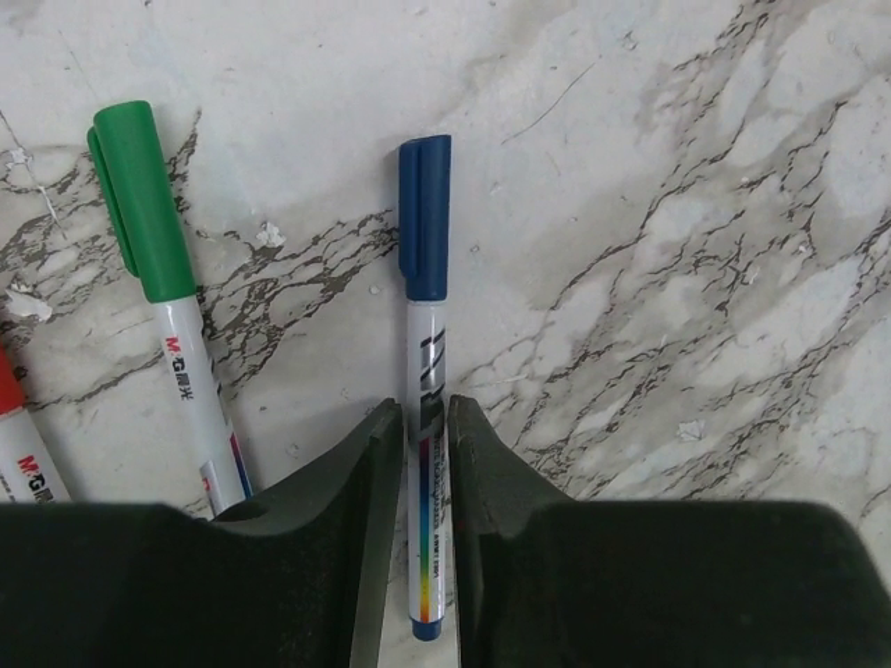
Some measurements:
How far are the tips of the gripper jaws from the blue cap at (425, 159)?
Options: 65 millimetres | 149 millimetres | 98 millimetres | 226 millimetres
65 millimetres
